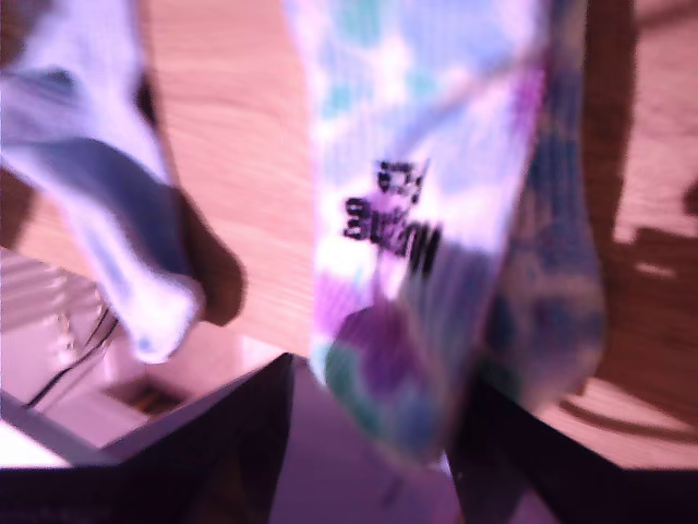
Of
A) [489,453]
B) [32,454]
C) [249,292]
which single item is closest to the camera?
[489,453]

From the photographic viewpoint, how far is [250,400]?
10.2cm

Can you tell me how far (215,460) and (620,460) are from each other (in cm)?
12.6

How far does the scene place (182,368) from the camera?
1.530 m

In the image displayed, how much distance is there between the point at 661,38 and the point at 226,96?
135 millimetres

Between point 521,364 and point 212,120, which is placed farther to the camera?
point 212,120

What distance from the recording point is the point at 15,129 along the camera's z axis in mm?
200

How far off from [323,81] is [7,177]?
0.217 metres

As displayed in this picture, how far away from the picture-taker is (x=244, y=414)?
96mm

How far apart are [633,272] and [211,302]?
162 mm

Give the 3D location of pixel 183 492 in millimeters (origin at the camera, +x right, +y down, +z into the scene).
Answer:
(-24, 31, 69)

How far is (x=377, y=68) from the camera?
0.136m

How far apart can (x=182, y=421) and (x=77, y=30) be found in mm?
456

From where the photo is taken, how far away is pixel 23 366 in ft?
4.033

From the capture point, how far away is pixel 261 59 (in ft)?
0.549

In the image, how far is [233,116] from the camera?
0.181 m

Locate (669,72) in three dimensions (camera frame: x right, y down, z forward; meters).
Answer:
(0.072, -0.044, 0.114)

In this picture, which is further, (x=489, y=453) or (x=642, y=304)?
(x=642, y=304)

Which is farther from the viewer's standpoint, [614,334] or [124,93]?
[124,93]

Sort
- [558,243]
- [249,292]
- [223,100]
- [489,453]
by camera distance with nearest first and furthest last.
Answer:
[489,453] → [558,243] → [223,100] → [249,292]

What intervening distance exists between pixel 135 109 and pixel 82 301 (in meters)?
1.331

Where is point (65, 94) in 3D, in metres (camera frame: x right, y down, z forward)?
(-0.121, -0.071, 0.206)

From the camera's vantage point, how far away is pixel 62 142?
0.205 meters
